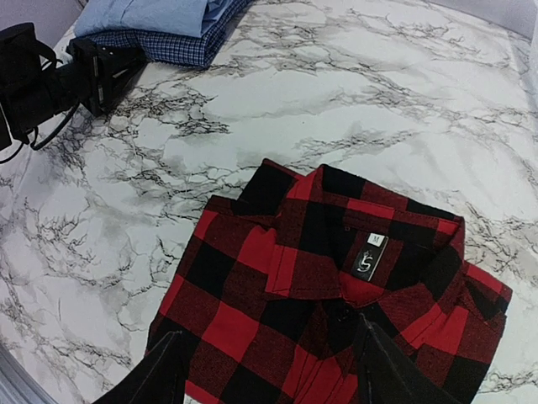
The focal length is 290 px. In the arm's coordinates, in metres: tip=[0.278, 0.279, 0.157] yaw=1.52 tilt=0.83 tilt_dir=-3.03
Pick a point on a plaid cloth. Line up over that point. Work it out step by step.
Plaid cloth: pixel (169, 48)
Spot straight below the gripper: (291, 324)
Gap right in the image ≈ -0.137 m
Gap up in the image ≈ 0.314 m
Image right, in the arm's axes = (cos(yaw), sin(yaw)) = (cos(1.52), sin(1.52)) = (0.051, 0.999)
Image up, in the arm's axes = (-sin(yaw), cos(yaw)) = (-0.999, 0.051)
Move = gap right × image right + gap up × image up = -0.137 × (0.051, 0.999) + 0.314 × (-0.999, 0.051) = (-0.321, -0.121) m
Goal = tip + move = (0.278, 0.279) + (-0.321, -0.121) = (-0.043, 0.158) m
Length of the move = √((-0.321)² + (-0.121)²) = 0.343 m
Lined up to begin with (within 0.02 m)? 0.343 ≥ 0.02, so no
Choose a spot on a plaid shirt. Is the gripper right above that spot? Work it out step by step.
Plaid shirt: pixel (264, 300)
Spot straight below the gripper: (291, 324)
Gap right in the image ≈ -0.021 m
Gap up in the image ≈ 0.019 m
Image right, in the arm's axes = (cos(yaw), sin(yaw)) = (cos(1.52), sin(1.52)) = (0.051, 0.999)
Image up, in the arm's axes = (-sin(yaw), cos(yaw)) = (-0.999, 0.051)
Move = gap right × image right + gap up × image up = -0.021 × (0.051, 0.999) + 0.019 × (-0.999, 0.051) = (-0.020, -0.020) m
Goal = tip + move = (0.278, 0.279) + (-0.020, -0.020) = (0.258, 0.259) m
Length of the move = √((-0.020)² + (-0.020)²) = 0.028 m
Lined up (within 0.02 m)? 0.028 ≥ 0.02, so no
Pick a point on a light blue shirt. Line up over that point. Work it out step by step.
Light blue shirt: pixel (180, 17)
Spot straight below the gripper: (291, 324)
Gap right in the image ≈ -0.109 m
Gap up in the image ≈ 0.324 m
Image right, in the arm's axes = (cos(yaw), sin(yaw)) = (cos(1.52), sin(1.52)) = (0.051, 0.999)
Image up, in the arm's axes = (-sin(yaw), cos(yaw)) = (-0.999, 0.051)
Move = gap right × image right + gap up × image up = -0.109 × (0.051, 0.999) + 0.324 × (-0.999, 0.051) = (-0.329, -0.092) m
Goal = tip + move = (0.278, 0.279) + (-0.329, -0.092) = (-0.051, 0.187) m
Length of the move = √((-0.329)² + (-0.092)²) = 0.342 m
Lined up to begin with (within 0.02 m)? 0.342 ≥ 0.02, so no
